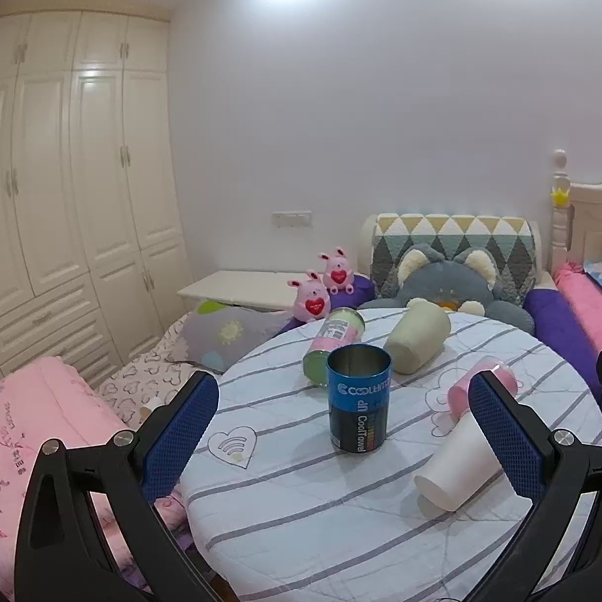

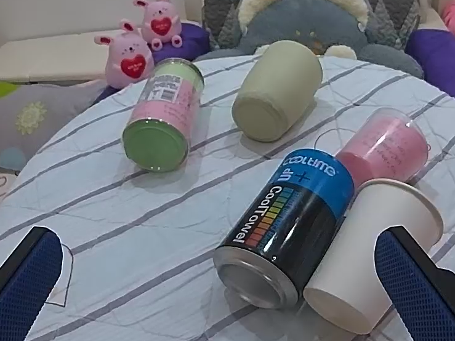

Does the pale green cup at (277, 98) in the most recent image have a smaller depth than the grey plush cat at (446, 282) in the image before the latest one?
Yes.
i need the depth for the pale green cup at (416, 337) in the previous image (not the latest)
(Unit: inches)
16in.
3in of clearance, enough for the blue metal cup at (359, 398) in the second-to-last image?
Yes.
